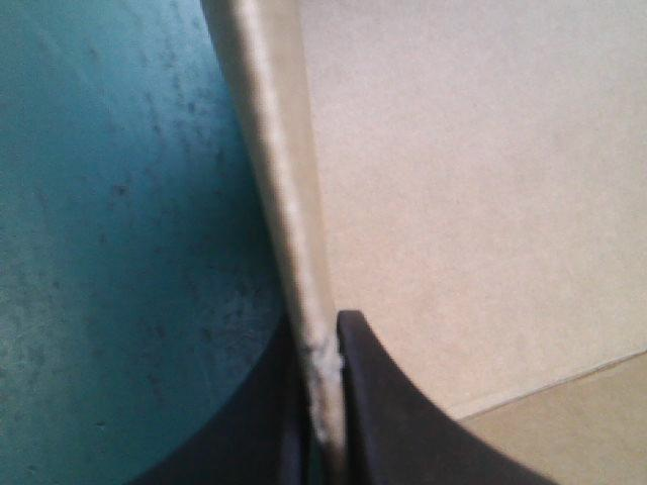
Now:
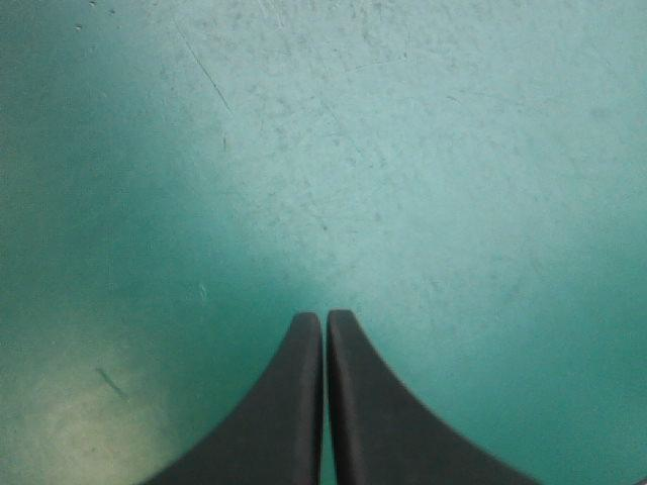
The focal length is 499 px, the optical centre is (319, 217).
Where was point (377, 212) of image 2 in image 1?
out of view
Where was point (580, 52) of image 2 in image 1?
out of view
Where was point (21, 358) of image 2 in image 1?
out of view
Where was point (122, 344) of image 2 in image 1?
out of view
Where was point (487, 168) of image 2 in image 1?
out of view
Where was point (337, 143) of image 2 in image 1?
out of view
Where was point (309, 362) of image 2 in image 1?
on the gripper
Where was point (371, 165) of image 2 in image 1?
out of view
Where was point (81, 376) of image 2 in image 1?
out of view
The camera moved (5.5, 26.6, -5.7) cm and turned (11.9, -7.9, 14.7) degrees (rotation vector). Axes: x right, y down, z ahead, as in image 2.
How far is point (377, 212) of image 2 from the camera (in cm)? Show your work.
Match in image 1: out of view, so can't triangulate
Depth by eye ≈ 23.9 cm
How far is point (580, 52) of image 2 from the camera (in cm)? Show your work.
Match in image 1: out of view, so can't triangulate
Depth by eye ≈ 25.8 cm
